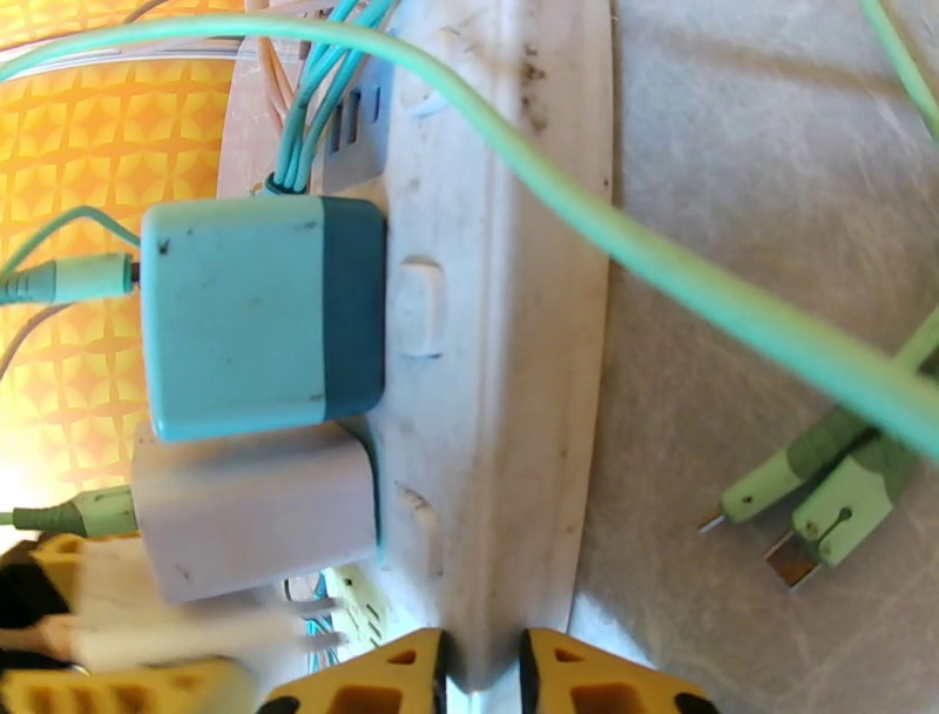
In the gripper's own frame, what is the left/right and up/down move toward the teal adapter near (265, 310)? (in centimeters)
3.7 centimeters to the left, 6.2 centimeters up.

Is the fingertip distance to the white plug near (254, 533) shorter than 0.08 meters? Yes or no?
Yes.

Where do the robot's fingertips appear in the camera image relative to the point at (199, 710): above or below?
Above.

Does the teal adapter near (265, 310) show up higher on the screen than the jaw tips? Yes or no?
Yes.

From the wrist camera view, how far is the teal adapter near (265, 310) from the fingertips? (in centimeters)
Roughly 7.3 centimeters.

